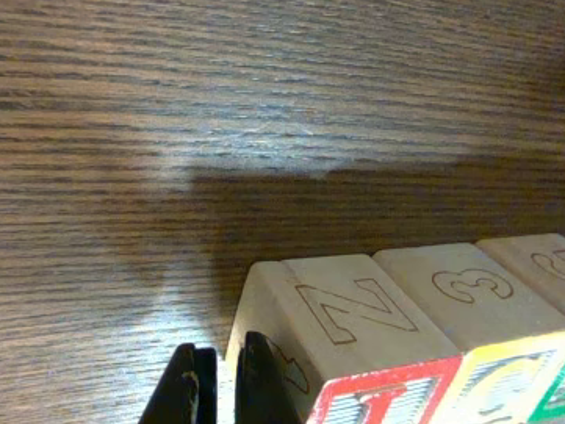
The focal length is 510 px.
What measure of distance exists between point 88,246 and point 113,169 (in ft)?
0.051

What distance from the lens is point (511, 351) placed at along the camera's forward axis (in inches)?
4.05

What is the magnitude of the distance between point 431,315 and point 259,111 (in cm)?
5.1

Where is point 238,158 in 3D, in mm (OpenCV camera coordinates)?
(-8, -9, 90)

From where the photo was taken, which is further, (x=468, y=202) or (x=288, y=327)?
(x=468, y=202)

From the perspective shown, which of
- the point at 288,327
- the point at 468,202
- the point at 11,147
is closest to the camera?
the point at 11,147

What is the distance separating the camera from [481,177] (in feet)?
0.395

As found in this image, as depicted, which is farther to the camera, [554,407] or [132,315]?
[554,407]

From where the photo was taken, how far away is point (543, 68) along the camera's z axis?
11.0 cm

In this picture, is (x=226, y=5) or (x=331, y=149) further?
(x=331, y=149)

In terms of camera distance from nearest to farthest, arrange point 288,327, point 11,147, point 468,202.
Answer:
1. point 11,147
2. point 288,327
3. point 468,202

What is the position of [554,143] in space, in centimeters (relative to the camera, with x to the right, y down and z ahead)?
(6.1, -1.6, 12.5)

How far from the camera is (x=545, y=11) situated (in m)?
0.102

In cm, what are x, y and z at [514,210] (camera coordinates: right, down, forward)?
(5.6, -0.1, 13.3)

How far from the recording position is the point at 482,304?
109 mm

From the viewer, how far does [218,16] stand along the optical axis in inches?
2.95

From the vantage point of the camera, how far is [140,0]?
6.9 cm

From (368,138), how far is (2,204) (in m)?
0.067

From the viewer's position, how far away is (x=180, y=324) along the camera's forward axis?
0.347 ft

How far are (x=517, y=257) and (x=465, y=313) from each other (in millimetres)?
32

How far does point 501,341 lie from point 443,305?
0.011 m

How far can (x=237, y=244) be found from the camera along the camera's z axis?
10.1cm

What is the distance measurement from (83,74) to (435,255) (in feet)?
0.284
